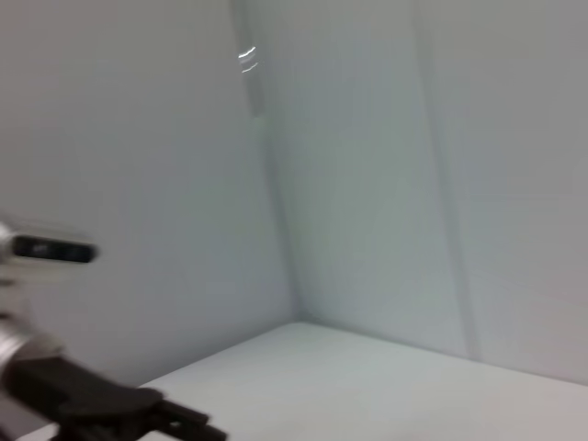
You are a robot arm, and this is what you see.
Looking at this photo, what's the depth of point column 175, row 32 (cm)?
83.0 cm
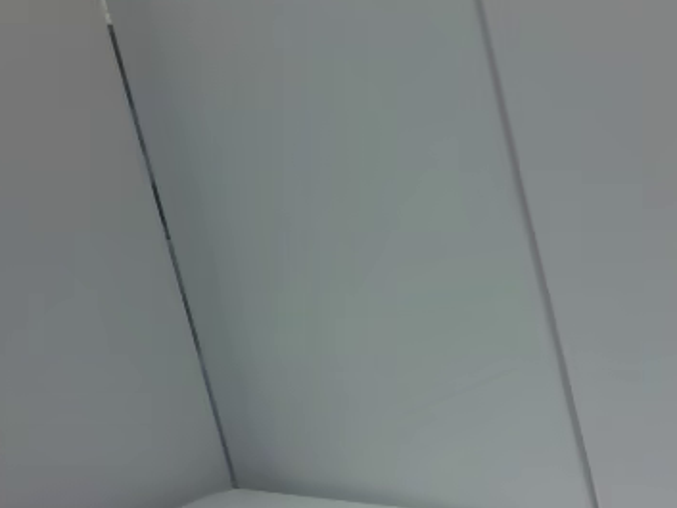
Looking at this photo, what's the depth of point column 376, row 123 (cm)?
69.0 cm
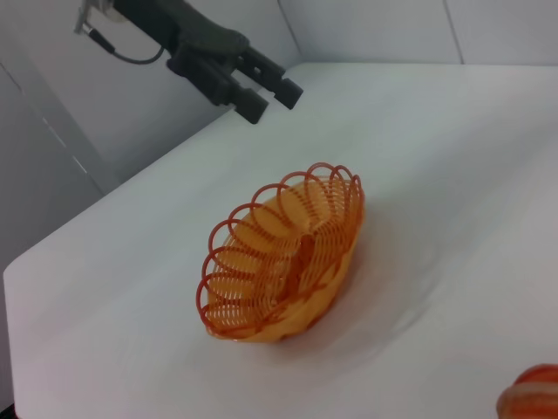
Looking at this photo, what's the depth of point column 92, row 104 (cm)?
81.2 cm
